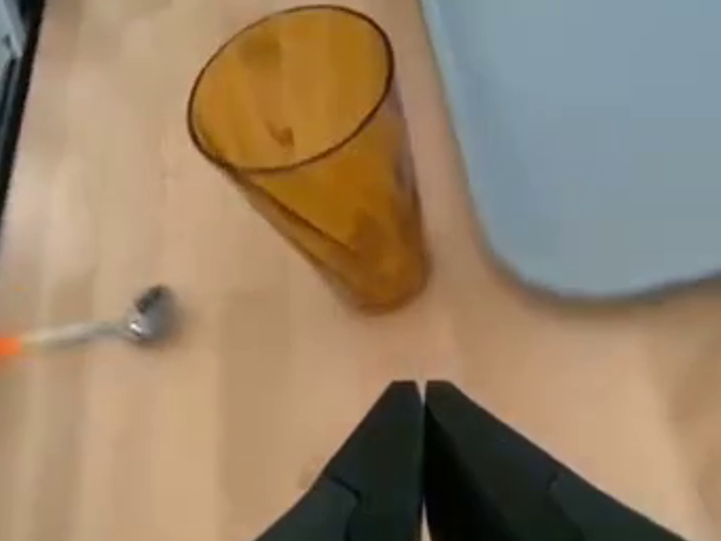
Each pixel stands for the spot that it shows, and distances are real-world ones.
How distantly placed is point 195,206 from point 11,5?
326 millimetres

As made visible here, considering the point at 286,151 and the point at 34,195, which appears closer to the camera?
the point at 286,151

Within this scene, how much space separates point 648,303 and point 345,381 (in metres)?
0.166

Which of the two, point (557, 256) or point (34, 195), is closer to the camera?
point (557, 256)

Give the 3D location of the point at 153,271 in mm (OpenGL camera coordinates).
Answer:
(-140, -1, -467)

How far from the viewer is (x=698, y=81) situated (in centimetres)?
41.1

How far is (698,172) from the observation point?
38.3 cm

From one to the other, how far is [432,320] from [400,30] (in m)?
0.237

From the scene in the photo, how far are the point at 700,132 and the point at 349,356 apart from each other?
0.780ft

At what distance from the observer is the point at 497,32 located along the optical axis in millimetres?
478

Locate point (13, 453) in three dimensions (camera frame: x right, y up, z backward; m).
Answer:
(-0.219, -0.116, -0.428)

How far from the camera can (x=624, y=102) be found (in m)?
0.419

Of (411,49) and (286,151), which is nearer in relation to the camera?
(286,151)

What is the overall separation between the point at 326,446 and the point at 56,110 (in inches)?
15.71

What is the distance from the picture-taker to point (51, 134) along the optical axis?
0.576m

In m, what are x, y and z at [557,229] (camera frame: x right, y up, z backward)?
(0.111, 0.023, -0.391)

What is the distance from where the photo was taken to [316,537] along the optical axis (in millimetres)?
59

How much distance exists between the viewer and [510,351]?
365mm

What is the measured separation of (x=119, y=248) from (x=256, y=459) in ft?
0.652

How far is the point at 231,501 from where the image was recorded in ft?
1.212

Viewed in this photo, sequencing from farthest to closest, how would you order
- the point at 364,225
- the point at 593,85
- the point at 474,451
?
the point at 593,85 → the point at 364,225 → the point at 474,451

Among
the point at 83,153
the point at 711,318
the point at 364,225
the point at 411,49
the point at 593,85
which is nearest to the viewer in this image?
the point at 364,225

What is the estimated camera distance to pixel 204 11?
594 millimetres
